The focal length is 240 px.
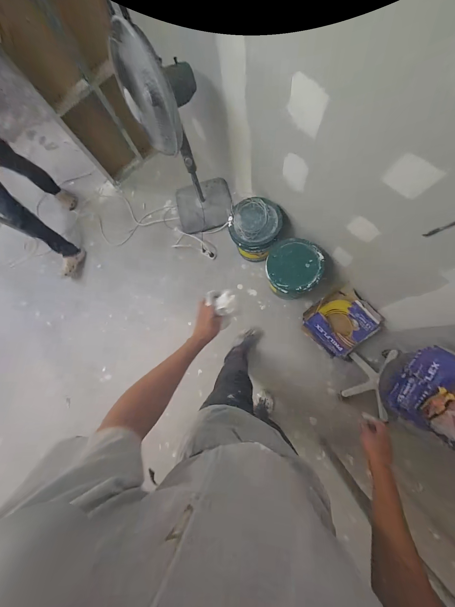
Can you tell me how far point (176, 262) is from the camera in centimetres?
160.5

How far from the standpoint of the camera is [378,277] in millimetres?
1148

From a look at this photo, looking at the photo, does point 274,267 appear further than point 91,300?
No

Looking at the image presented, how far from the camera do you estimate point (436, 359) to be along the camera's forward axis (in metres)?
0.81

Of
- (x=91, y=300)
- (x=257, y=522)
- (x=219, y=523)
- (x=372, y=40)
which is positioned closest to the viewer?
(x=219, y=523)

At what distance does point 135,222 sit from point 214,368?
1.15 m

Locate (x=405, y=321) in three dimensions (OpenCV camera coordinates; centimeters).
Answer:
(88.2, 8.7, 117.1)

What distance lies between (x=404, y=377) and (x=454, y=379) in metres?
0.14

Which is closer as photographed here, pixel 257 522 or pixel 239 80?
pixel 257 522

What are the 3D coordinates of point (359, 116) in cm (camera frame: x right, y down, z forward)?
(45.7, -64.7, 81.6)

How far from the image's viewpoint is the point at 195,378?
1.45 meters

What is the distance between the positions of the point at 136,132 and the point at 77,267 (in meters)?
0.99

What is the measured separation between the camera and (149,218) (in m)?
1.66

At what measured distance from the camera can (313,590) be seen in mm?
219

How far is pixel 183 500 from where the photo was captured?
259 mm

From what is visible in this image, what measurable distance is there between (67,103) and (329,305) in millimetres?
1761

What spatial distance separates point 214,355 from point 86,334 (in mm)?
883

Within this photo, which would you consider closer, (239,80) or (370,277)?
(239,80)

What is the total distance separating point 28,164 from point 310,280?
172.6 cm

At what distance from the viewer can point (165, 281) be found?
160.5cm

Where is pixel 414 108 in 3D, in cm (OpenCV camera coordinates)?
(56.2, -58.4, 70.8)

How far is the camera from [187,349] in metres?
0.59

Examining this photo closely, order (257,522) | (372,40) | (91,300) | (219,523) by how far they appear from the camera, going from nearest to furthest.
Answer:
(219,523) < (257,522) < (372,40) < (91,300)
